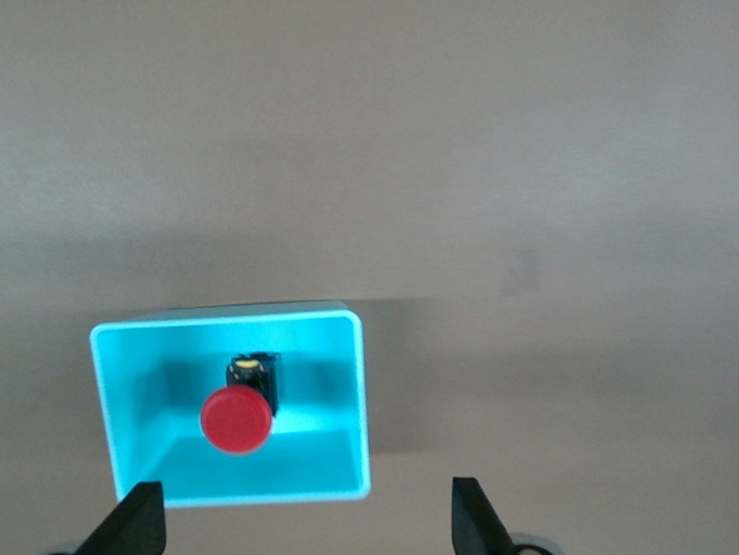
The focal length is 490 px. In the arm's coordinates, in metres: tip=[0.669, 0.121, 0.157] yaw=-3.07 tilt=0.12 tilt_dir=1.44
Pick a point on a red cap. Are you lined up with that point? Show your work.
Red cap: pixel (235, 418)
Spot straight below the gripper: (331, 348)
Offset right in the picture ≈ -0.048 m
Offset up in the picture ≈ -0.015 m
Picture right, in the arm's axes = (cos(yaw), sin(yaw)) = (cos(-3.07), sin(-3.07)) = (-0.997, -0.072)
Picture up, in the arm's axes = (-sin(yaw), cos(yaw)) = (0.072, -0.997)
Move = offset right × picture right + offset up × picture up = -0.048 × (-0.997, -0.072) + (-0.015) × (0.072, -0.997) = (0.047, 0.018) m
Goal = tip + move = (0.669, 0.121) + (0.047, 0.018) = (0.716, 0.139) m
Length of the move = √(0.047² + 0.018²) = 0.050 m
Lined up (within 0.02 m)? 0.050 ≥ 0.02, so no
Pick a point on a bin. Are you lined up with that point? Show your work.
Bin: pixel (356, 403)
Spot straight below the gripper: (331, 348)
Offset right in the picture ≈ 0.016 m
Offset up in the picture ≈ -0.013 m
Picture right, in the arm's axes = (cos(yaw), sin(yaw)) = (cos(-3.07), sin(-3.07)) = (-0.997, -0.072)
Picture up, in the arm's axes = (-sin(yaw), cos(yaw)) = (0.072, -0.997)
Move = offset right × picture right + offset up × picture up = 0.016 × (-0.997, -0.072) + (-0.013) × (0.072, -0.997) = (-0.017, 0.012) m
Goal = tip + move = (0.669, 0.121) + (-0.017, 0.012) = (0.652, 0.133) m
Length of the move = √((-0.017)² + 0.012²) = 0.021 m
Lined up (within 0.02 m)? 0.021 ≥ 0.02, so no
